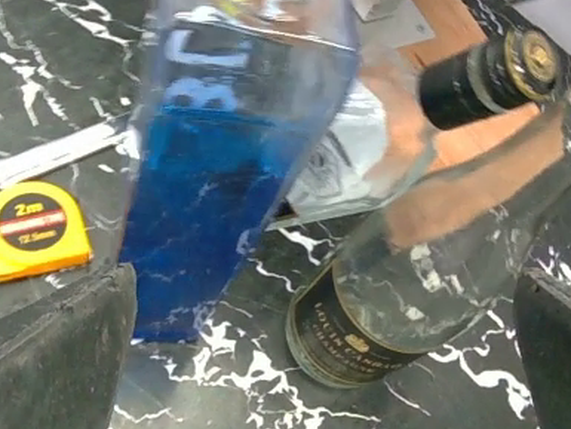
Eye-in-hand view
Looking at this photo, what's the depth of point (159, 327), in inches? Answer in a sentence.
From where the picture was taken, point (159, 327) is about 14.7 in away.
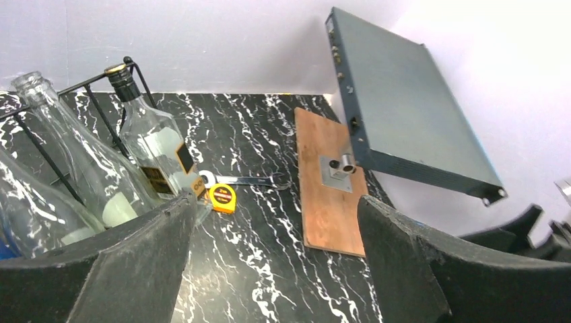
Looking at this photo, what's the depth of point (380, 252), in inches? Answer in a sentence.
From where the picture was taken, point (380, 252) is about 4.6 in away.
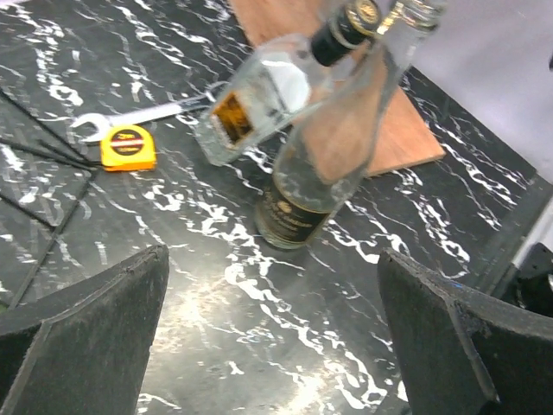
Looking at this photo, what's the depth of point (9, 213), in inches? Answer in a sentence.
From where the picture was taken, point (9, 213) is about 15.2 in away.
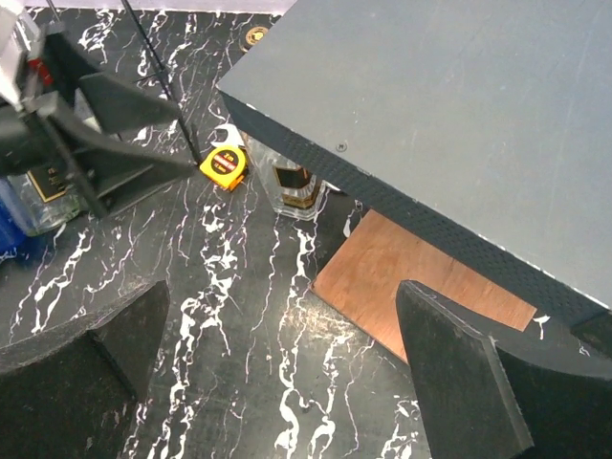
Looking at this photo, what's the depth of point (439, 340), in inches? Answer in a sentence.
From where the picture was taken, point (439, 340) is about 4.4 in away.
